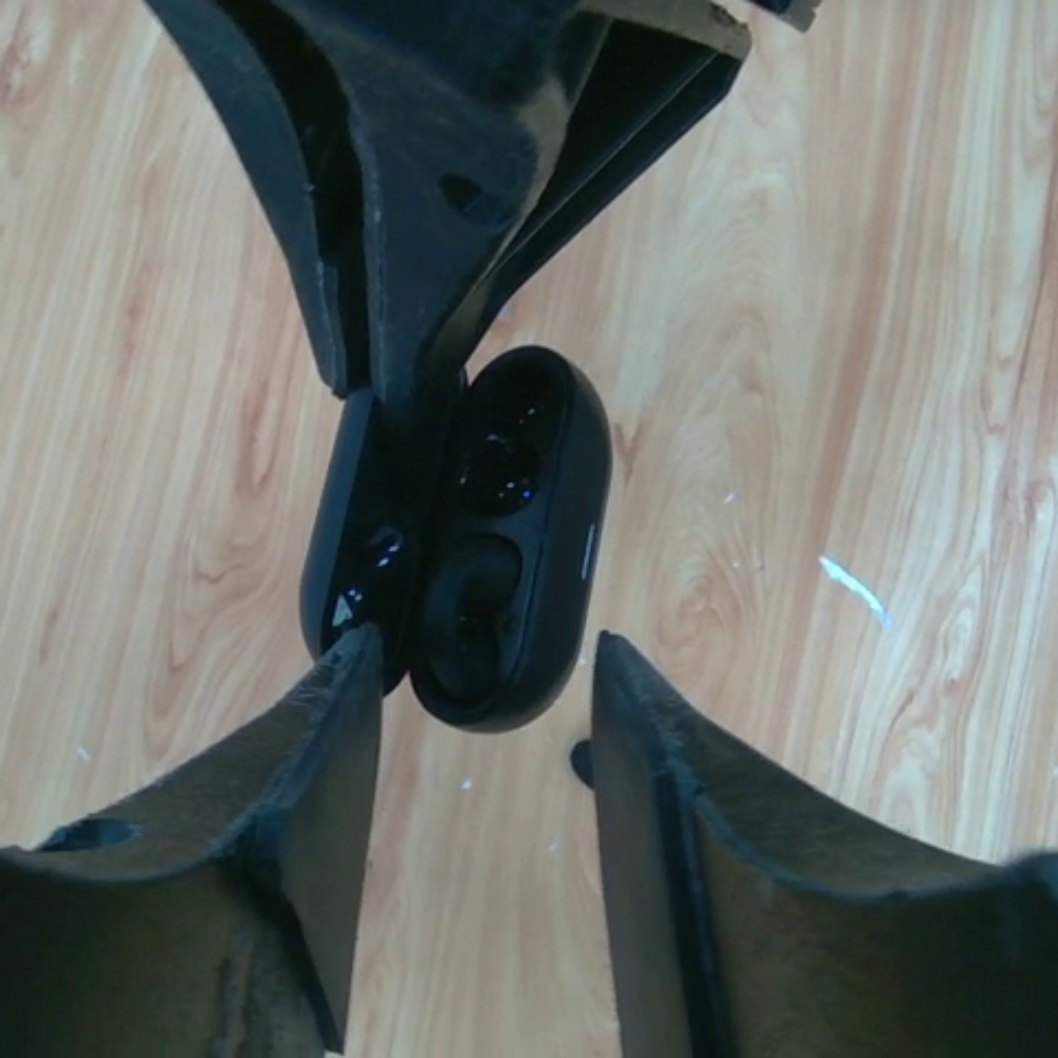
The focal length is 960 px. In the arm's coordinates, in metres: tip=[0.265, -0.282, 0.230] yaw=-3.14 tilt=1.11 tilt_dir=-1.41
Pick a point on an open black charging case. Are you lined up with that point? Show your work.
Open black charging case: pixel (497, 552)
Spot straight below the gripper: (494, 651)
Error right in the image ≈ 0.000 m
Error up in the image ≈ 0.017 m
Image right, in the arm's axes = (cos(yaw), sin(yaw)) = (cos(-3.14), sin(-3.14)) = (-1.000, -0.002)
Image up, in the arm's axes = (-sin(yaw), cos(yaw)) = (0.002, -1.000)
Move = error right × image right + error up × image up = 0.000 × (-1.000, -0.002) + 0.017 × (0.002, -1.000) = (0.000, -0.017) m
Goal = tip + move = (0.265, -0.282) + (0.000, -0.017) = (0.265, -0.299) m
Distance to move = √(0.000² + (-0.017)²) = 0.017 m
Lined up (within 0.02 m)? 0.017 < 0.02, so yes
